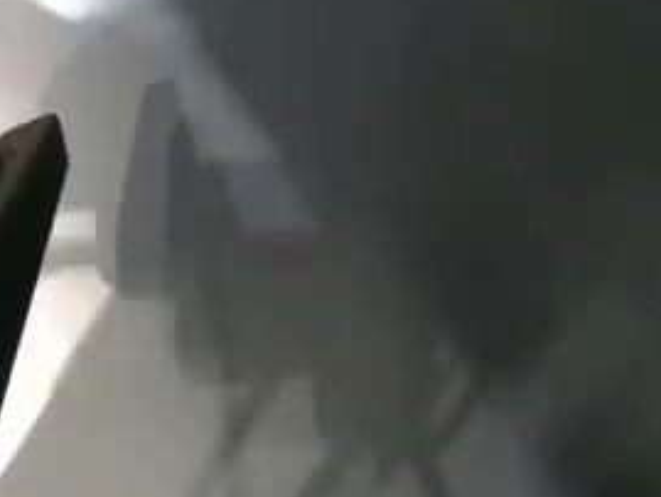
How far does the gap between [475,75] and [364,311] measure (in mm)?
66

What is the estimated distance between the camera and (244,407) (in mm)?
200

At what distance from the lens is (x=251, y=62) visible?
188mm

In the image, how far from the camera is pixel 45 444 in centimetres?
18.8

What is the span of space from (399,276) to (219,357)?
0.159ft

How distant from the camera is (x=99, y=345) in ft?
0.617

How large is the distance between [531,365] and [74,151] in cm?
12.9

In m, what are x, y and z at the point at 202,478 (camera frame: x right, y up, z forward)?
(-0.031, -0.055, 0.199)

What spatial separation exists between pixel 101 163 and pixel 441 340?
0.313 ft

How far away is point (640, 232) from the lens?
0.735 feet

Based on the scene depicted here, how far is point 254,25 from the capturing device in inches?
7.37

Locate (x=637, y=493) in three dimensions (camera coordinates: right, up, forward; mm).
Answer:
(85, -67, 235)

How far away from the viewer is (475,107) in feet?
0.674

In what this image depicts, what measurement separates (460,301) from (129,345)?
84mm

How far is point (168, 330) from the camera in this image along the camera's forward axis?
192 millimetres

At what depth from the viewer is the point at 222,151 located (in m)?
0.189

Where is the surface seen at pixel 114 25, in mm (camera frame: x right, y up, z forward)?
(-49, 50, 179)

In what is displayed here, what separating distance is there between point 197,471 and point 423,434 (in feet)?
0.190
